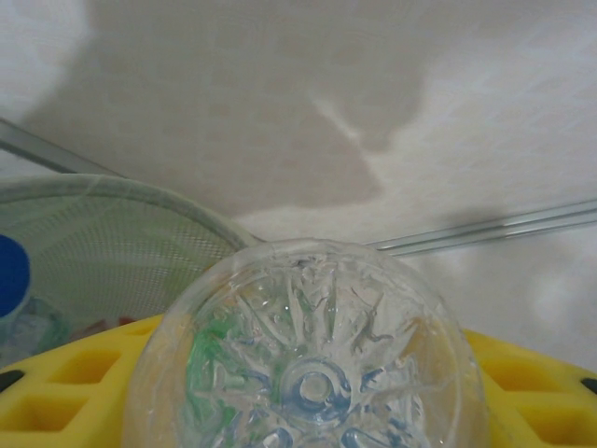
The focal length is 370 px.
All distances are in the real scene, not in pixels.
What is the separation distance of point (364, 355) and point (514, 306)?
671 millimetres

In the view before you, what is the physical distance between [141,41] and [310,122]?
0.569 ft

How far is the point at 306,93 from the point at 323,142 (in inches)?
3.37

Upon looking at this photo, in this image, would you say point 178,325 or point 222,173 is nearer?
point 178,325

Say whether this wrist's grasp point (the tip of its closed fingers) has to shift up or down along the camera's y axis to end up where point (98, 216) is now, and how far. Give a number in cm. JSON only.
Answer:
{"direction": "up", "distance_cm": 3.2}

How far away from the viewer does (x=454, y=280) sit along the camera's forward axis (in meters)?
0.692

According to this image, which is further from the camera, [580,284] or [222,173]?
[580,284]

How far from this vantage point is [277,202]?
0.578m

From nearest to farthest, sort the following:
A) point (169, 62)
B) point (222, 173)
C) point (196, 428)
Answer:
point (196, 428), point (169, 62), point (222, 173)

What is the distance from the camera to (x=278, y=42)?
0.949 feet

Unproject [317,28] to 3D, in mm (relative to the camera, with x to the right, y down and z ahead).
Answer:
(16, -148, 277)

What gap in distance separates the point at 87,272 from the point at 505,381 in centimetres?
20.6

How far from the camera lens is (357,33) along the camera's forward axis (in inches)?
11.03

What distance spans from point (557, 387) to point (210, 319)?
0.216 feet

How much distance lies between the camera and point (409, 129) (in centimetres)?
39.7

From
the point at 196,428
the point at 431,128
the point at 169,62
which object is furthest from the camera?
the point at 431,128

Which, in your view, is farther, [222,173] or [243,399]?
[222,173]

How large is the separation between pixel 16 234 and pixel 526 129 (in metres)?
0.454

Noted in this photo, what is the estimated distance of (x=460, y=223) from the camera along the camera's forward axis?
0.674 m

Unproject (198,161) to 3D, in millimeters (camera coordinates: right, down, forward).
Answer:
(-126, -77, 464)

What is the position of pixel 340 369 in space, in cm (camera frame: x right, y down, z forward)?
(0.9, 3.0, 7.3)

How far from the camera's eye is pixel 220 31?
28.0 centimetres

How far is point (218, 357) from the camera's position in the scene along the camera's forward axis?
0.075m

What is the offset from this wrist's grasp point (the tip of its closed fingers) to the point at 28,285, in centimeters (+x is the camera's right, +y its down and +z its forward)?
(-10.8, -0.5, 4.8)

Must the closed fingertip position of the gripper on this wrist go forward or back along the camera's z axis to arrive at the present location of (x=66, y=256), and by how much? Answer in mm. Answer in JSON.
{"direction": "forward", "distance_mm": 83}

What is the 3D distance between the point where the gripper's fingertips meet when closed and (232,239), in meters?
0.118

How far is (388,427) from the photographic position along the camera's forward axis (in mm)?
67
